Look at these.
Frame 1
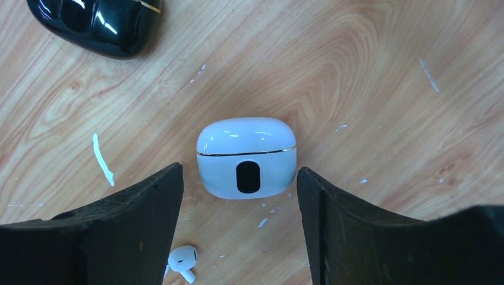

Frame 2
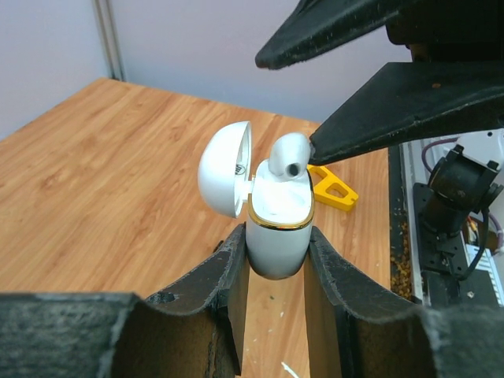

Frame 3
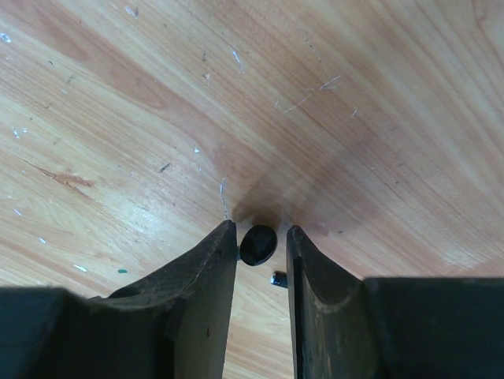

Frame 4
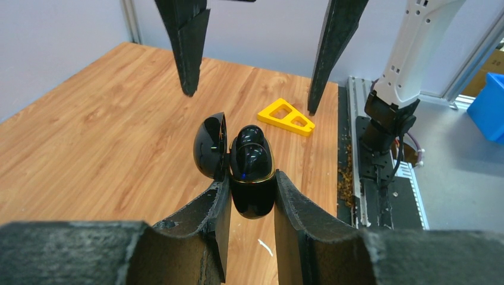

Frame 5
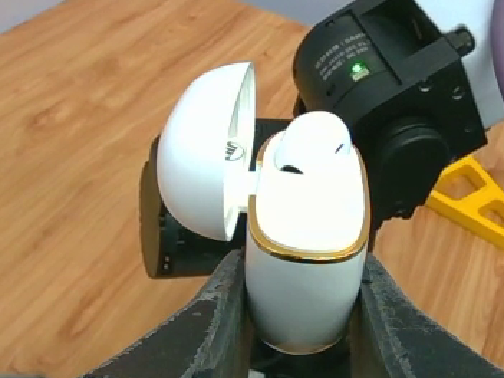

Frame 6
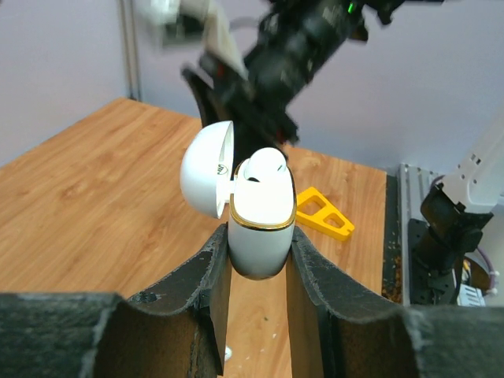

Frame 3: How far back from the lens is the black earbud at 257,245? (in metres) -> Roughly 0.149 m from the viewpoint.
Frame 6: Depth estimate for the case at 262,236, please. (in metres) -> Roughly 0.105 m.
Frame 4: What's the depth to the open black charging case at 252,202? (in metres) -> The depth is 0.122 m.
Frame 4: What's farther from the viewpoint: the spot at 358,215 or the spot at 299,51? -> The spot at 299,51, it's more distant.
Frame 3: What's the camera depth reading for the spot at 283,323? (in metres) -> That's 0.210 m.
